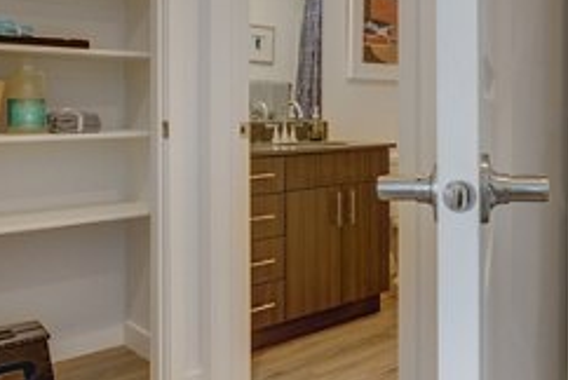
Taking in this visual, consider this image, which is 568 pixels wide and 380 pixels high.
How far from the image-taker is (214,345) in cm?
232

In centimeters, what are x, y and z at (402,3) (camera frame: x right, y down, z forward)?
(28, -44, 141)

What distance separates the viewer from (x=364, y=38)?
3.65m

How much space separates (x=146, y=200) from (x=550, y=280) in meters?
1.71

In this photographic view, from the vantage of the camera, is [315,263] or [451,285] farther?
[315,263]

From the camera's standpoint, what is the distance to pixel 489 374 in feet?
1.75

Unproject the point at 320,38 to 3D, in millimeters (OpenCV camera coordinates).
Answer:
(225, -885, 3570)

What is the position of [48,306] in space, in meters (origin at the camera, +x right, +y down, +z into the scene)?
(-0.87, 0.43, 2.77)

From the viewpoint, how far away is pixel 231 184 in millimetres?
2262

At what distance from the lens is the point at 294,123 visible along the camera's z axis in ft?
11.3

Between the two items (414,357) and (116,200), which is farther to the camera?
(116,200)

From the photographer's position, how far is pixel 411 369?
1.48 metres

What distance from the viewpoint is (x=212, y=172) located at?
2.25 metres

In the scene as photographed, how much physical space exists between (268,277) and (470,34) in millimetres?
2324

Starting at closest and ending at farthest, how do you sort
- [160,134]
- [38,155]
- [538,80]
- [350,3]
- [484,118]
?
[484,118] < [538,80] < [160,134] < [38,155] < [350,3]

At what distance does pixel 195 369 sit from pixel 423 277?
117cm

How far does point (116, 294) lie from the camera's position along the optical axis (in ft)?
9.57

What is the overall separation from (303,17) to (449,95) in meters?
3.19

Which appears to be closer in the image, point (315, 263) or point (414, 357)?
point (414, 357)

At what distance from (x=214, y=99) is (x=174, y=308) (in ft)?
2.37

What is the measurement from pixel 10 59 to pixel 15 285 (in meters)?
0.85

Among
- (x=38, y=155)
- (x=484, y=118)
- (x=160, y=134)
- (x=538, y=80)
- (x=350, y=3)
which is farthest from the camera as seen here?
(x=350, y=3)

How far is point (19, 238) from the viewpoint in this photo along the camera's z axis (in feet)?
8.86
